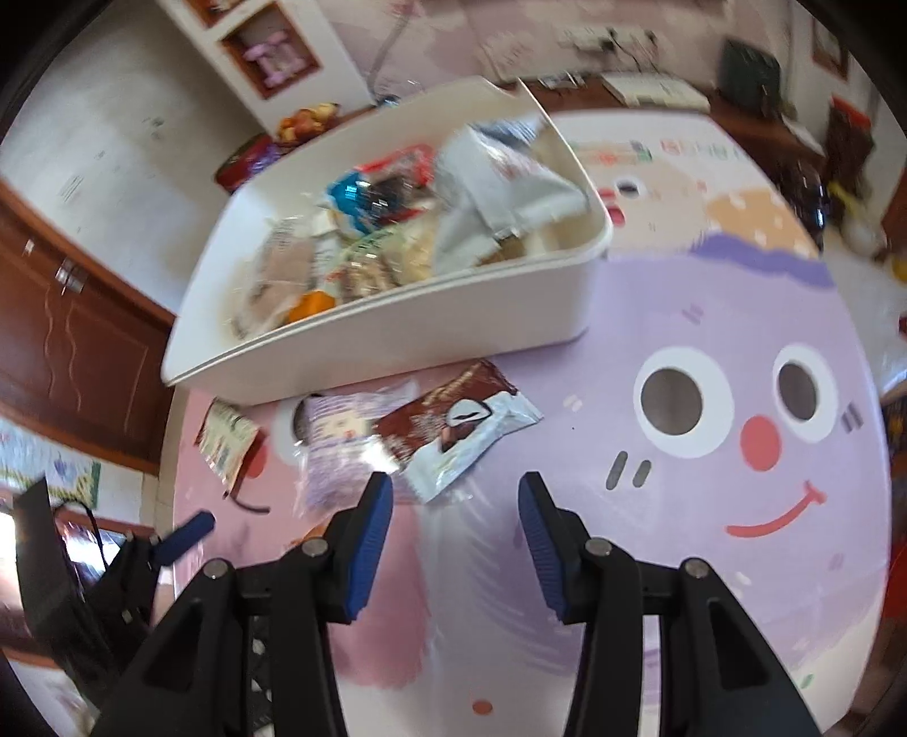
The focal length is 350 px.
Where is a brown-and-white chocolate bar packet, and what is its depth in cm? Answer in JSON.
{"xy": [436, 436], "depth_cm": 17.6}
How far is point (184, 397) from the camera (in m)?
1.433
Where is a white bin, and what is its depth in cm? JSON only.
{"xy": [527, 303], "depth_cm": 15.0}
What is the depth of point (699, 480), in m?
0.148
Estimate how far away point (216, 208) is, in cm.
172.2
